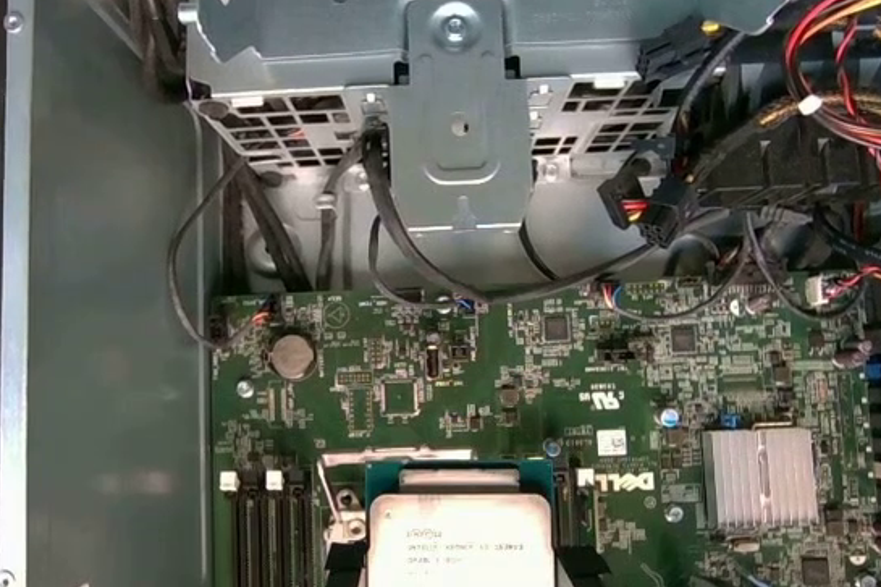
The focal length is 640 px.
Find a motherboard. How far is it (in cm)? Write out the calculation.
Location: (660, 421)
Edge pixels: (213, 443), (876, 484)
Size in the image = √((876 - 213)² + (484 - 443)²) = 664 px
Actual size ≈ 30.3 cm
Distance = focal length × actual size / size in the image = 640 × 30.3 / 664 = 29.2 cm
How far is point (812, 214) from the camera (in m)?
0.24
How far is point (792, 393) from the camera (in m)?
0.29
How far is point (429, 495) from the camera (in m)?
0.15
